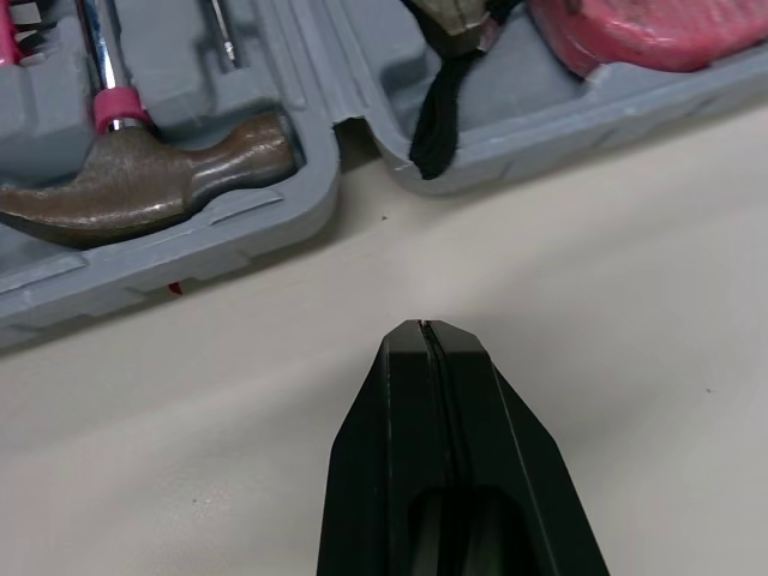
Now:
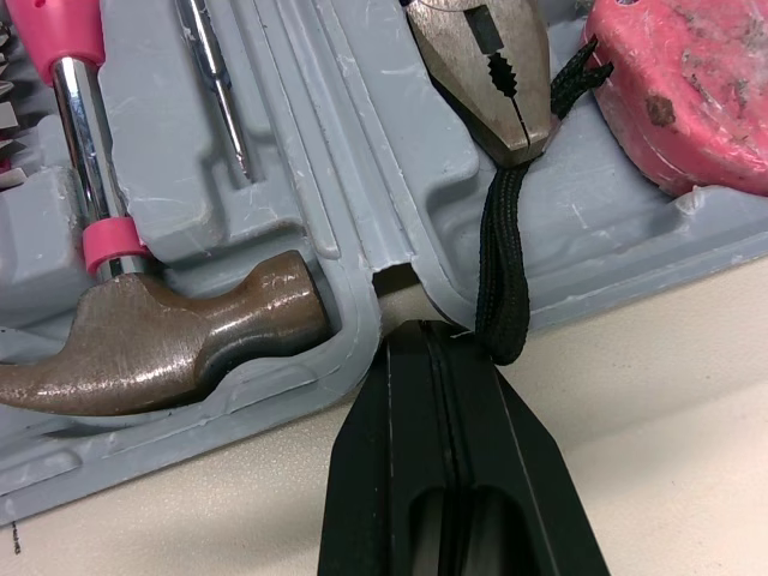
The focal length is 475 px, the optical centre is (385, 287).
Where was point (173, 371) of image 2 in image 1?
[166, 199]
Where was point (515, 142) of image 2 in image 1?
[454, 29]
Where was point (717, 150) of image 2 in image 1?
[616, 28]
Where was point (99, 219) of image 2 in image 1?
[107, 88]
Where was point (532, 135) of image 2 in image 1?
[468, 25]
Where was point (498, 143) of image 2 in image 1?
[440, 32]
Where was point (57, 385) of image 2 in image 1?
[67, 208]
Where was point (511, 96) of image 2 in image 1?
out of view
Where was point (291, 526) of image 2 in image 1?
[262, 353]
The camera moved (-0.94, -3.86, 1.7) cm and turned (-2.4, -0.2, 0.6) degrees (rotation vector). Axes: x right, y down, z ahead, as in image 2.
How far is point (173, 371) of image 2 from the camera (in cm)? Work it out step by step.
Match in image 1: (166, 199)
Lens distortion: small
Corrected for the turn = (166, 199) rotated by (2.4, 0.2, -0.6) degrees = (165, 181)
Parallax in y = 181 - 371 = -190 px
Pixels from centre = 181 - 287 = -106 px
Depth = (focal length * move down - pixels from centre * move ahead) / parallax = (475 * (-3.86) - (-106) * 1.7) / (-190) = (-1833.5 - (-180.2)) / (-190) = -1653.3 / (-190) = 8.7 cm
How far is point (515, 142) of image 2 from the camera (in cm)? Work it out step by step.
Match in image 1: (454, 29)
Lens distortion: small
Corrected for the turn = (454, 29) rotated by (2.4, 0.2, -0.6) degrees = (455, 2)
Parallax in y = 2 - 142 = -140 px
Pixels from centre = 2 - 287 = -285 px
Depth = (focal length * move down - pixels from centre * move ahead) / parallax = (475 * (-3.86) - (-285) * 1.7) / (-140) = (-1833.5 - (-484.5)) / (-140) = -1349 / (-140) = 9.6 cm
